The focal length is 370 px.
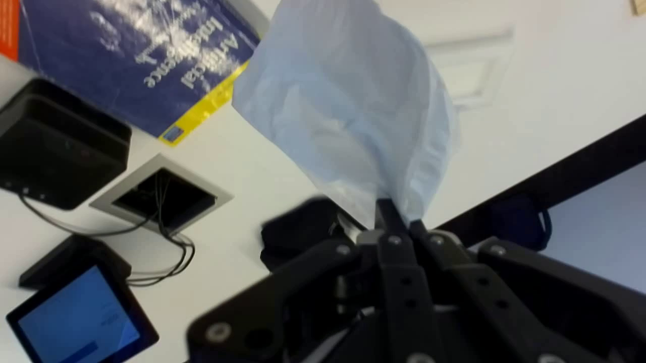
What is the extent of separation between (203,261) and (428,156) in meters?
0.713

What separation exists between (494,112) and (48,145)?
0.667m

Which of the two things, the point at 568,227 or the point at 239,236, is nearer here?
the point at 239,236

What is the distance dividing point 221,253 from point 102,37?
1.638 ft

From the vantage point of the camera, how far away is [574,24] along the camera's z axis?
560 mm

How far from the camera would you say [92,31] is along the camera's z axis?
351mm

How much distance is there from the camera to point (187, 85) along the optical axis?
0.421 metres

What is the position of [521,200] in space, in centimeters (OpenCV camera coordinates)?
(113.9, 10.3, 216.0)

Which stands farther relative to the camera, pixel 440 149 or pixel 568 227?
pixel 568 227

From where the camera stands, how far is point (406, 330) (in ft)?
0.253

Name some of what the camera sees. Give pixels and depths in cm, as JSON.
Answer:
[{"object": "book", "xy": [136, 56], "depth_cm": 38.1}, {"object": "towel", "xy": [348, 101], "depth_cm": 15.6}]

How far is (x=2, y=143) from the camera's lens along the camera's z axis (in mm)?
378

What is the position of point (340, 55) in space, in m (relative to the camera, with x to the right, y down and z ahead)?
(0.006, -0.052, 0.152)

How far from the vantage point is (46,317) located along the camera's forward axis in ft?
1.906

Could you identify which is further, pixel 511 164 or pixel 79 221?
pixel 511 164

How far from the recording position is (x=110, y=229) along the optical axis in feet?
2.050

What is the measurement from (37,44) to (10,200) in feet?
0.962

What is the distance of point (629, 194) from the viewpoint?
2.044 m
